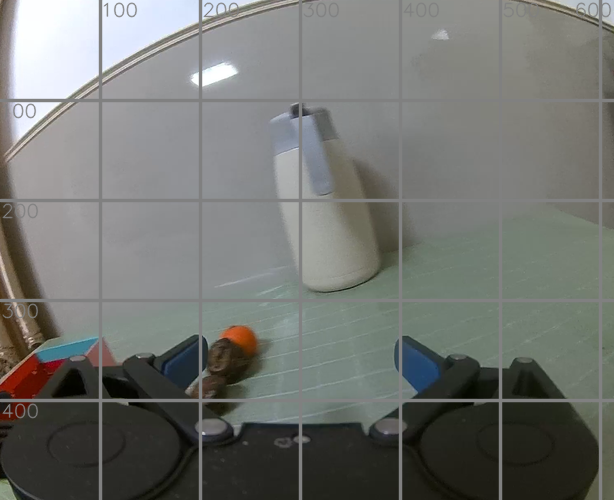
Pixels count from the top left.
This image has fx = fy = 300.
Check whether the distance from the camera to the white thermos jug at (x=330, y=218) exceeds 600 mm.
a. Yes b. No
b. No

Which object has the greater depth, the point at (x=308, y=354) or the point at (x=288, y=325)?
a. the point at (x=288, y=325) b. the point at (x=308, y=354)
a. the point at (x=288, y=325)

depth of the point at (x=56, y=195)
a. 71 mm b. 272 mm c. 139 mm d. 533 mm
d. 533 mm

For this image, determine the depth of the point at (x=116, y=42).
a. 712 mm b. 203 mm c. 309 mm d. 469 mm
d. 469 mm

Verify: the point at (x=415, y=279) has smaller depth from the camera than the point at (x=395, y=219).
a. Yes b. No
a. Yes

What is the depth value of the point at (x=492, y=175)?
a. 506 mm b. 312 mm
a. 506 mm

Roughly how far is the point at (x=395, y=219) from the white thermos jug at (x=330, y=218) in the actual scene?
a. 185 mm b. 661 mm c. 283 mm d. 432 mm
a. 185 mm

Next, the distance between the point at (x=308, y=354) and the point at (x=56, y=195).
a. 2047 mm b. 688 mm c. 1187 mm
b. 688 mm

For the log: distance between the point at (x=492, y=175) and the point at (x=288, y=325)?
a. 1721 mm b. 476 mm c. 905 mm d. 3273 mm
b. 476 mm

